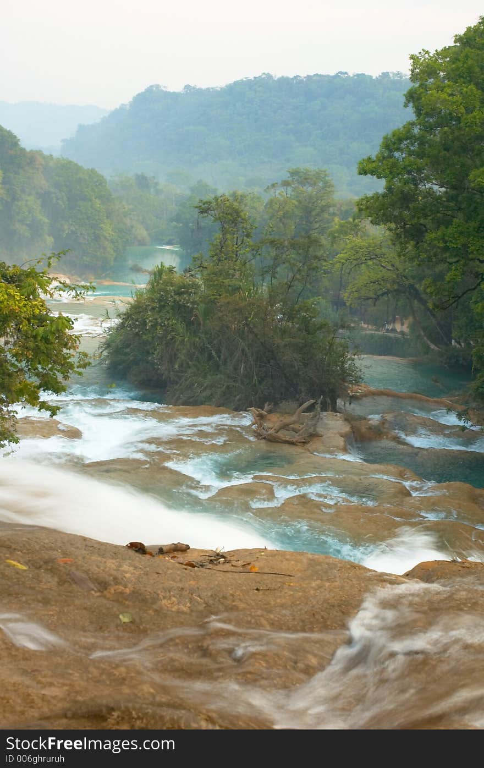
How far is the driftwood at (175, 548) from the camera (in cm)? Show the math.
Endpoints: (157, 550), (190, 547)
Physical size ≈ 39.4 cm
Size in the image = √((190 - 157)² + (550 - 547)²) = 33 px
Focal length ≈ 700 px
Distance from the camera = focal length · physical size / size in the image = 700 · 39.4 / 33 = 835.8 cm
